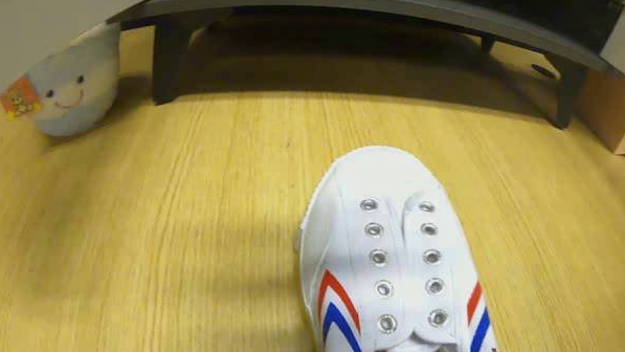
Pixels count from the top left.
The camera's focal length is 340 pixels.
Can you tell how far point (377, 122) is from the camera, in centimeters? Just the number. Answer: 29.3
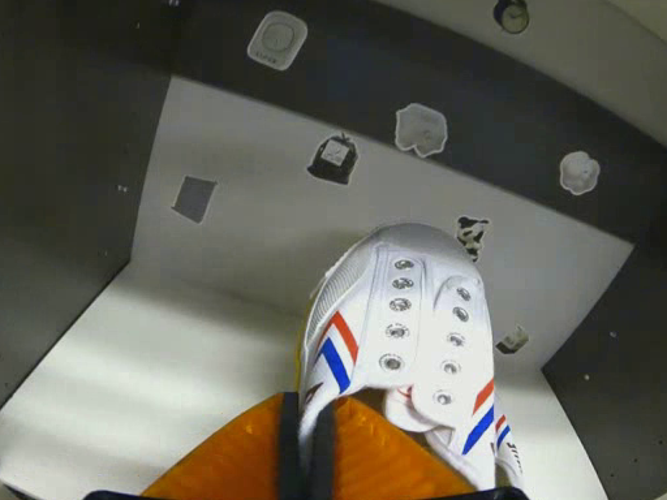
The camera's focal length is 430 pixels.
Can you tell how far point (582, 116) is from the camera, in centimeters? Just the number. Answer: 31.2
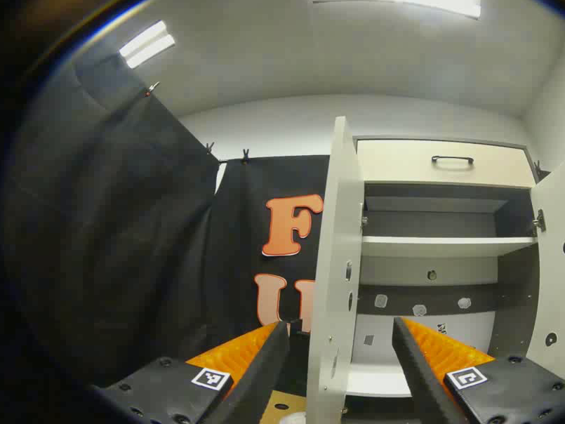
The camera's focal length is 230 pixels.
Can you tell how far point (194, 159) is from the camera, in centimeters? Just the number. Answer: 116.6
